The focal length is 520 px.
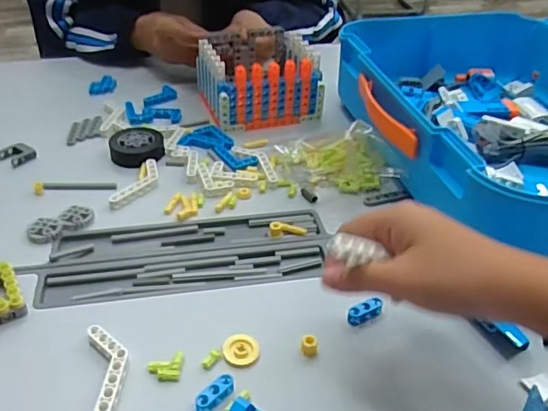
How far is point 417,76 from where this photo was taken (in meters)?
0.718

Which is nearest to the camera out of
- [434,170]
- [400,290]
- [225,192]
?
[400,290]

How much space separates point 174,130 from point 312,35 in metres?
0.361

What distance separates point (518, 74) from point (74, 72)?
24.14 inches

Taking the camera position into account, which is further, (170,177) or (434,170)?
(170,177)

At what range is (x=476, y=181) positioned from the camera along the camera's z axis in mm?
404

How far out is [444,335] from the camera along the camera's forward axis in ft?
1.265

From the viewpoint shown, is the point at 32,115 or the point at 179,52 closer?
the point at 32,115

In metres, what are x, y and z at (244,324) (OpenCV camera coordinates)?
(-0.022, 0.089, 0.392)

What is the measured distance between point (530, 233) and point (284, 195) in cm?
22.0

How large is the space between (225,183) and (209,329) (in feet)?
0.582

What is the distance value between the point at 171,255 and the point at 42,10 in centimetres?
56.1

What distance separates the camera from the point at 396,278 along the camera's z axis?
0.981 feet

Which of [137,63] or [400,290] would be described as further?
[137,63]

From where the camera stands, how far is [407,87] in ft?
2.239

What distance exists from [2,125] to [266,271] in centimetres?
38.0

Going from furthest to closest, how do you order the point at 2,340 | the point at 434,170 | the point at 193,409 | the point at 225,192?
the point at 225,192 → the point at 434,170 → the point at 2,340 → the point at 193,409

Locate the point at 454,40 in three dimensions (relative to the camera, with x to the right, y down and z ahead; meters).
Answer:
(0.258, -0.237, 0.765)

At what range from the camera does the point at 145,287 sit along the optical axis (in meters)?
0.420

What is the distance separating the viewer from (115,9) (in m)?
0.778

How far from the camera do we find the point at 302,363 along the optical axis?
1.212 ft

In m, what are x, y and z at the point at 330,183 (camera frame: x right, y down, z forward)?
(0.057, -0.023, 0.536)

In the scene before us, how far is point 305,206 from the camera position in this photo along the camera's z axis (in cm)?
51.4
